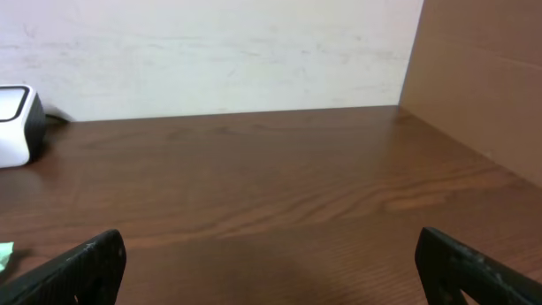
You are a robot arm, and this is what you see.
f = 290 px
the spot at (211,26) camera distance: 50 cm
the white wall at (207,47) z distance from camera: 51 cm
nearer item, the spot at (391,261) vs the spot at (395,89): the spot at (391,261)
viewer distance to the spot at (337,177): 41 cm
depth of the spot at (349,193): 38 cm
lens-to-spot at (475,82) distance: 49 cm
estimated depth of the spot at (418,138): 53 cm
